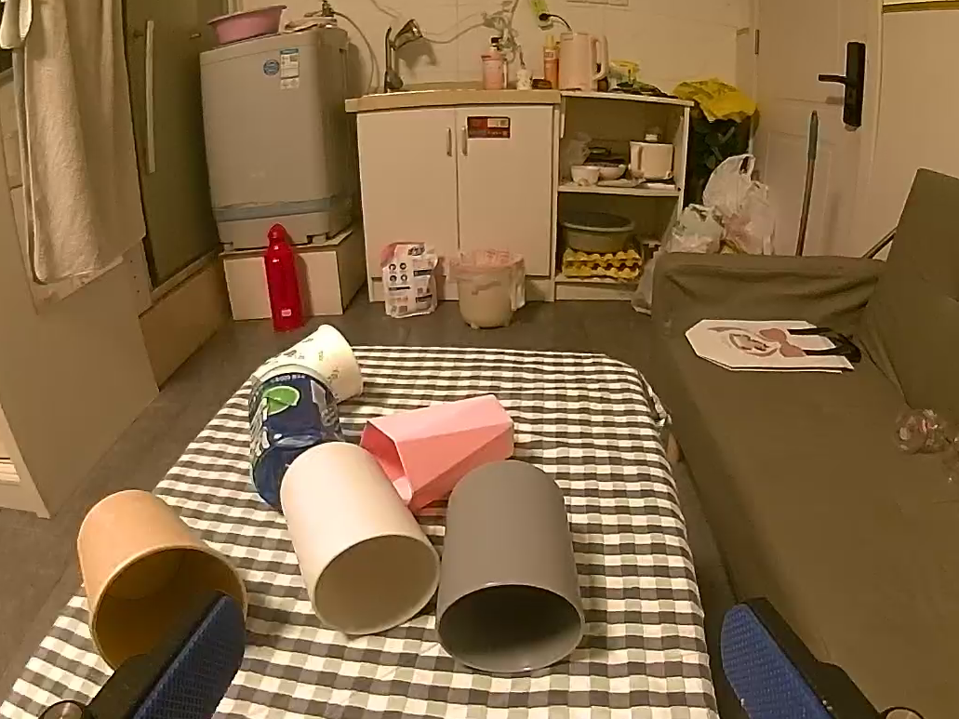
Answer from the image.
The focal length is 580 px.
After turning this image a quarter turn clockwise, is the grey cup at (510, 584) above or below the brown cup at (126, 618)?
below
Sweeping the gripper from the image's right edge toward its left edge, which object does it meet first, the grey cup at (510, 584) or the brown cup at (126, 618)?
the grey cup
